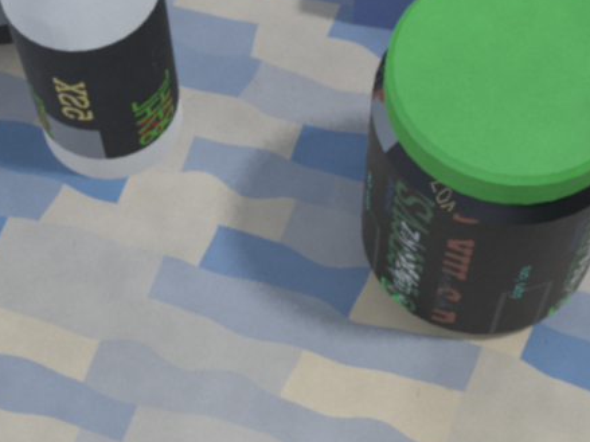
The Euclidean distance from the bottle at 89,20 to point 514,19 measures 5 inches.
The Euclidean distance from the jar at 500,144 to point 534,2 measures 2 inches.
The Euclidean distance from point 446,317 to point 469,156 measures 4 inches.
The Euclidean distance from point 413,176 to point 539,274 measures 2 inches.
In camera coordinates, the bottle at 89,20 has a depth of 17 inches.
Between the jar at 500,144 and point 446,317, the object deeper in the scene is point 446,317.
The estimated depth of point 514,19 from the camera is 16 inches.
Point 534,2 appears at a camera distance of 16 inches.
